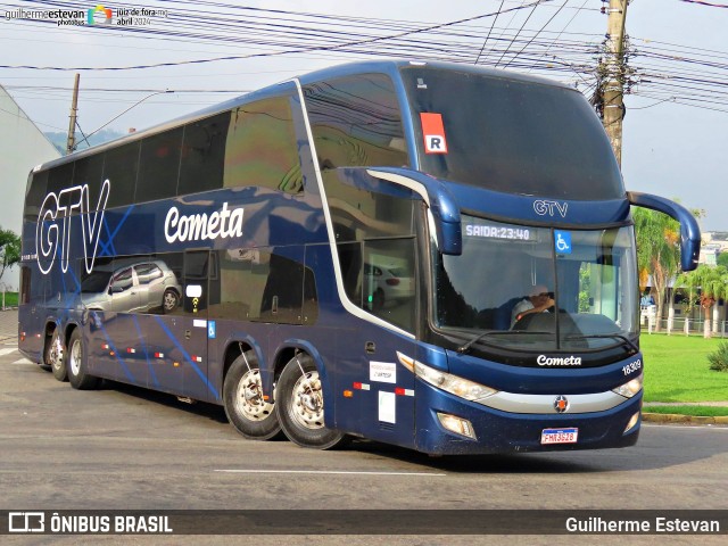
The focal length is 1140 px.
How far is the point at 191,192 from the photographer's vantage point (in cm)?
1636

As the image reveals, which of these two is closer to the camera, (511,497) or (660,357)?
(511,497)

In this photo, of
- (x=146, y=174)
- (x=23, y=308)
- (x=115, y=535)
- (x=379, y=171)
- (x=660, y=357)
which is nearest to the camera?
(x=115, y=535)

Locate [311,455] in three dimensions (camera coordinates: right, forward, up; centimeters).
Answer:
(-58, 1251, -201)

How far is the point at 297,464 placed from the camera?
11602 millimetres

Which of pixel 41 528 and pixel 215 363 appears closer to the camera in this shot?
pixel 41 528

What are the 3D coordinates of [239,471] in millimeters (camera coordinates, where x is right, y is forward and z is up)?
(-1186, 10836, -1890)

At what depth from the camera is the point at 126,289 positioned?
18766 mm

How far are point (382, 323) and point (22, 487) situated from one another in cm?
395

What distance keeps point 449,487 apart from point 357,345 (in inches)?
88.3

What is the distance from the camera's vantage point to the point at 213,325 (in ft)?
50.8

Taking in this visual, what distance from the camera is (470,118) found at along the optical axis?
38.8 feet

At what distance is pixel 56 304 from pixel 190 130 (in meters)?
7.40

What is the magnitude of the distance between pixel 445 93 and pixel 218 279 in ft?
16.0

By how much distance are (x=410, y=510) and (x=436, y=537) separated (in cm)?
109

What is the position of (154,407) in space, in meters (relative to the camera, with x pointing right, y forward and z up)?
(-3.41, 18.50, -2.19)

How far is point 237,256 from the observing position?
14859mm

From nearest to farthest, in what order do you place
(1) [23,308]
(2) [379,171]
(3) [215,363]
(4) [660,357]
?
(2) [379,171] < (3) [215,363] < (1) [23,308] < (4) [660,357]

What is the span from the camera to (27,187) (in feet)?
82.7

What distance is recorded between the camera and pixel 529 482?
35.4ft

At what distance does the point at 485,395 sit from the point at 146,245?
27.4 ft

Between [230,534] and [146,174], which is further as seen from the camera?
[146,174]

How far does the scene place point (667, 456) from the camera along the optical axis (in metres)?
13.8
